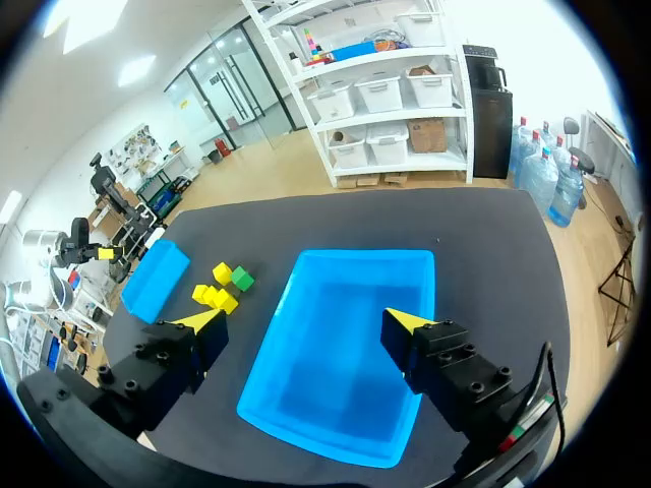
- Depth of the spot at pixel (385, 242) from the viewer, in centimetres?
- about 33.7 centimetres
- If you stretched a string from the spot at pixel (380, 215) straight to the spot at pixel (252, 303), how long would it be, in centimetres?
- about 28.0 centimetres
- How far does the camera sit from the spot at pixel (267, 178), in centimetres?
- about 243.8 centimetres
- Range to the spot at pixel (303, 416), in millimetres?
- about 199 millimetres
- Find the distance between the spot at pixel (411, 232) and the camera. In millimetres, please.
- about 328 millimetres
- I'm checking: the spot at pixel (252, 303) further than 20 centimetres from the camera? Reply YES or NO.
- YES
